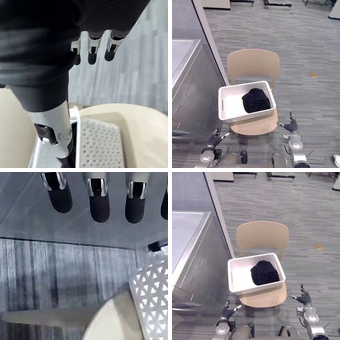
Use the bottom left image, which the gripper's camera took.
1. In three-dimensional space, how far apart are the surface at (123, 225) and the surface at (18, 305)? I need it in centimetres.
Approx. 33.9 centimetres.
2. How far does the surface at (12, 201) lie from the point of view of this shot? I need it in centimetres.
Approx. 47.2 centimetres.
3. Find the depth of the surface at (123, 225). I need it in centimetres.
Approx. 65.5 centimetres.
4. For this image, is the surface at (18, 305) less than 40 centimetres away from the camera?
No.
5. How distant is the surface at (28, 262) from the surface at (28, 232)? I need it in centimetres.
Approx. 8.7 centimetres.
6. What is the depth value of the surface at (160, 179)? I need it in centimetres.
Approx. 41.6 centimetres.
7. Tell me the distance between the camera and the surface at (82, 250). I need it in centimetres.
Approx. 74.9 centimetres.
